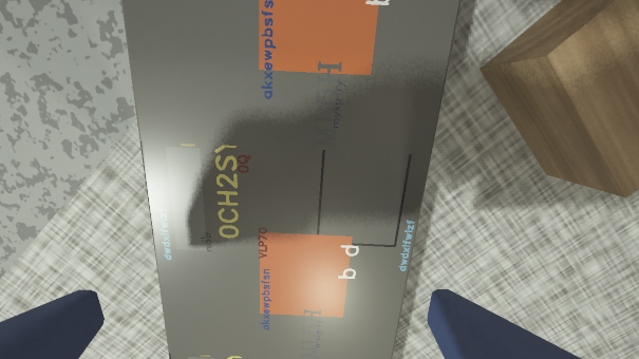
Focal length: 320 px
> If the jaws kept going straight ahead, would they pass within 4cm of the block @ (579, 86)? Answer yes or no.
no
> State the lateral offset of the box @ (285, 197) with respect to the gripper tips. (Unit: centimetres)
0.5cm right
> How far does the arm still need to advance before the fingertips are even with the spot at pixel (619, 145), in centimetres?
2.2cm
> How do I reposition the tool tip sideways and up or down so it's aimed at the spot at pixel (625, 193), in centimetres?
11.1cm right / 2.6cm up
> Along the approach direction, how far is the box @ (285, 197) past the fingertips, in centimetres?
3.3cm
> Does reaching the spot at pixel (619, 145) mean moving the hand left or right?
right
